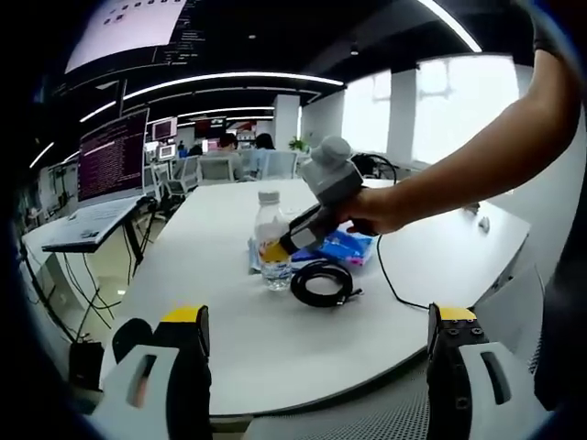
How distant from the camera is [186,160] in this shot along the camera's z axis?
7.003ft

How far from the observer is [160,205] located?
2282 mm

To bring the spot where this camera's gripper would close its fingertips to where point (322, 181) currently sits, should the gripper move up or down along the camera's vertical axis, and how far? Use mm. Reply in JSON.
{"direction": "up", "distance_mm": 105}

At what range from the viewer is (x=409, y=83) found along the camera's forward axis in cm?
226.7

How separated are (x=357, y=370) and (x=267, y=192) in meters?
0.279

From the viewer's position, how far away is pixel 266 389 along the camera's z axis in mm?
167

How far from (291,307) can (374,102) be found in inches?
165.09

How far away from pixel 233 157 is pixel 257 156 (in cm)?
28.4

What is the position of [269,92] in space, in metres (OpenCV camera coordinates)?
(-1.297, -4.043, 4.763)

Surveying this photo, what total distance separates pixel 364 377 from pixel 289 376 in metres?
0.095

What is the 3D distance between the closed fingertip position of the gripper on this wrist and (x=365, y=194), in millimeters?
157

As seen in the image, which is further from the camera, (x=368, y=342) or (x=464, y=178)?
(x=368, y=342)

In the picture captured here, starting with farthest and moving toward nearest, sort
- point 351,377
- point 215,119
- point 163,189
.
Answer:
point 215,119 > point 163,189 > point 351,377

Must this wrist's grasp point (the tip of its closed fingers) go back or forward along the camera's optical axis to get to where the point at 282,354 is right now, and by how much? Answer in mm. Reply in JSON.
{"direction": "forward", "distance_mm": 94}

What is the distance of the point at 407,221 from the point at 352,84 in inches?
195.38

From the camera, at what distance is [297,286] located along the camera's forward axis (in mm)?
341

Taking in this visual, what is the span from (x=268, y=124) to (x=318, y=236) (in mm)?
6568

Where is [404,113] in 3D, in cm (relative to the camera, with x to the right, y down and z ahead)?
(153.7, -188.7, 259.5)

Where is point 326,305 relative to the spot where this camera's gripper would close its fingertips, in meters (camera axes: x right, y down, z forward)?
(0.026, 0.082, 0.180)

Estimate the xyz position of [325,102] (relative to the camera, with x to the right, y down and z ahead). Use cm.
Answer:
(38.9, -370.0, 496.8)

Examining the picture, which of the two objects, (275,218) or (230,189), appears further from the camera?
(230,189)

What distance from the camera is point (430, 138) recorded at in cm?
233.6

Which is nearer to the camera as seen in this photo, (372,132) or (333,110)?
(372,132)

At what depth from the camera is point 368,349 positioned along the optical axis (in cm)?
22.6

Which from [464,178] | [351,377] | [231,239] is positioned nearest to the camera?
[464,178]

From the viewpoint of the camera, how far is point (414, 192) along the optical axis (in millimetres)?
199

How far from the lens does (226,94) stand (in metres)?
4.445
